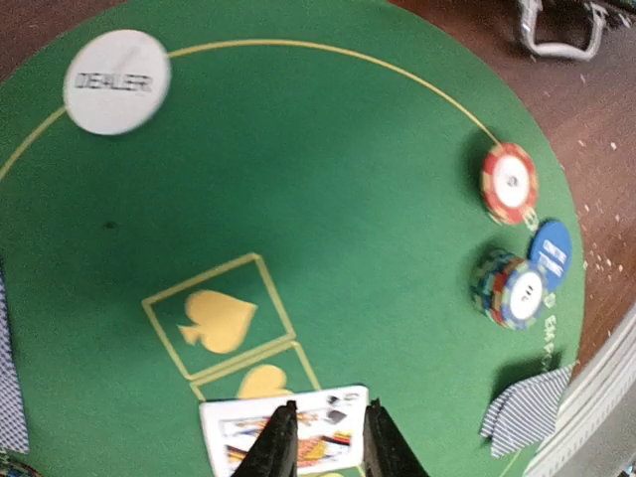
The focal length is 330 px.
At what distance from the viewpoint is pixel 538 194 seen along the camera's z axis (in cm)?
18.1

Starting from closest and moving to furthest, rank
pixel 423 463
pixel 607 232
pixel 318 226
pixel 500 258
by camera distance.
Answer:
pixel 318 226, pixel 500 258, pixel 423 463, pixel 607 232

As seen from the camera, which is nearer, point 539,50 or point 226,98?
point 226,98

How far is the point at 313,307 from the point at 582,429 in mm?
368

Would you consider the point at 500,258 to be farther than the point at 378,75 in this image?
Yes

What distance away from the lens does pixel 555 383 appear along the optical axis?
197 mm

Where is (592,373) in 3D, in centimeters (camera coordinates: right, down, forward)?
(27.1, 12.7, 25.1)

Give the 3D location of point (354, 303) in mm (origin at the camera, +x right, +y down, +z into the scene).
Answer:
(13, 26, 156)

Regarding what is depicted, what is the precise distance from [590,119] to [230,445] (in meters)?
0.332

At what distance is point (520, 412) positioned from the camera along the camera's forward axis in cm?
19.6

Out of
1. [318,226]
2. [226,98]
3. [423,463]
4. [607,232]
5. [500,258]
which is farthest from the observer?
[607,232]

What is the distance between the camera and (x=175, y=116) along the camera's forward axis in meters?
0.120

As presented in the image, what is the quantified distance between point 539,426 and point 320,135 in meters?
0.276

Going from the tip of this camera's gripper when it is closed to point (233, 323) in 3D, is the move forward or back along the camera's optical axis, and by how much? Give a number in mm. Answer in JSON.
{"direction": "forward", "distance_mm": 48}

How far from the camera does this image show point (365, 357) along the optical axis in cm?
16.3

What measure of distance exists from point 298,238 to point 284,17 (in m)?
0.101

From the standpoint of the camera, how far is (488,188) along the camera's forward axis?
0.149 metres

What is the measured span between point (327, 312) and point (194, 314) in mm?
60

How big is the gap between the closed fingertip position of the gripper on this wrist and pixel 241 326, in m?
0.065

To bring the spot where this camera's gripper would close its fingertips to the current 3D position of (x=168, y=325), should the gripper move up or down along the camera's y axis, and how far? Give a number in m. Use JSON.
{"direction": "up", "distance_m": 0.018}

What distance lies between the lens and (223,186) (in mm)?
131

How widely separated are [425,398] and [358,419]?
4.5cm

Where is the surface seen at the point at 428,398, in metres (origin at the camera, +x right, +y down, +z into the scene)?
(0.061, 0.090, 0.181)

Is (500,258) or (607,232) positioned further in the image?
(607,232)

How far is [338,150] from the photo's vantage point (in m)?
0.142

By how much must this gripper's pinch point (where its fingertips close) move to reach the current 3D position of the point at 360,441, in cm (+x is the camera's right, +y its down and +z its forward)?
(1.8, 5.8, 7.6)

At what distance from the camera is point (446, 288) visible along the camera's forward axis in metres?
0.170
